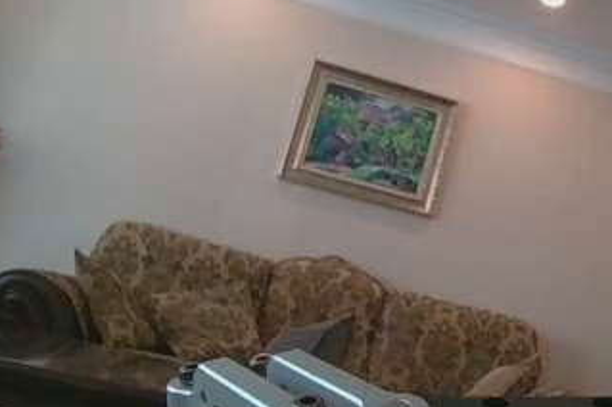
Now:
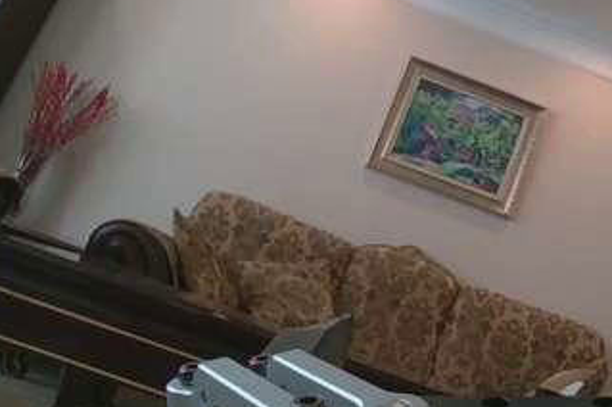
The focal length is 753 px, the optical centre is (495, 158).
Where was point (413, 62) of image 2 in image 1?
[318, 65]
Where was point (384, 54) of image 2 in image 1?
[287, 60]
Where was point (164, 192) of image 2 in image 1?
[61, 232]
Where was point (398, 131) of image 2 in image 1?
[308, 139]
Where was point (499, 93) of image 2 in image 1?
[410, 90]
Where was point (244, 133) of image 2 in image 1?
[145, 155]
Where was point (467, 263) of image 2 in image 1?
[392, 268]
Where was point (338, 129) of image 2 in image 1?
[245, 142]
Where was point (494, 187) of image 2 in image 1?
[412, 186]
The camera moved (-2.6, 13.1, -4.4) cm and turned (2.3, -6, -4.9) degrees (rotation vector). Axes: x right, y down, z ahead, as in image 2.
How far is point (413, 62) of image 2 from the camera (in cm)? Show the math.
Match in image 1: (318, 65)
Lens distortion: small
Without the rotation = (318, 65) rotated by (-2.3, 6, 4.9) degrees = (407, 86)
Disparity in y = 86 − 62 = 24 px
Pixels from centre = 86 − 158 = -72 px
Depth = (focal length × move down − pixels from centre × move ahead) ÷ disparity = (753 × 13.1 − (-72) × (-4.4)) ÷ 24 = (9864.3 − 316.8) ÷ 24 = 9547.5 ÷ 24 = 397.8 cm
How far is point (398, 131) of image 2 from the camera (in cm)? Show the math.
Match in image 1: (308, 139)
Lens distortion: small
Without the rotation = (308, 139) rotated by (-2.3, 6, 4.9) degrees = (391, 157)
Disparity in y = 157 − 131 = 26 px
Pixels from centre = 157 − 158 = -1 px
Depth = (focal length × move down − pixels from centre × move ahead) ÷ disparity = (753 × 13.1 − (-1) × (-4.4)) ÷ 26 = (9864.3 − 4.4) ÷ 26 = 9859.9 ÷ 26 = 379.2 cm
